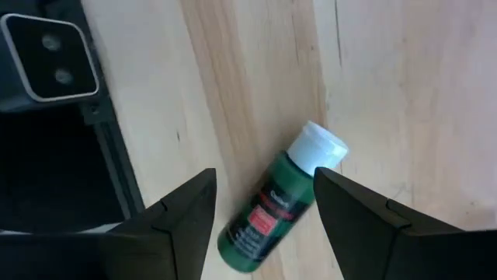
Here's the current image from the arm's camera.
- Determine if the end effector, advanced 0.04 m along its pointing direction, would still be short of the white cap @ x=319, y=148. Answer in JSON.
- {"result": false}
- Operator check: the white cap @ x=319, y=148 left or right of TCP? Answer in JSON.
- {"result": "right"}
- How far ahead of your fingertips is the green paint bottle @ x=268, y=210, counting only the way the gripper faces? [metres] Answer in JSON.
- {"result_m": 0.022}
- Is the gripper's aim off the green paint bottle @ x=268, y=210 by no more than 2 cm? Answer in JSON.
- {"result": false}
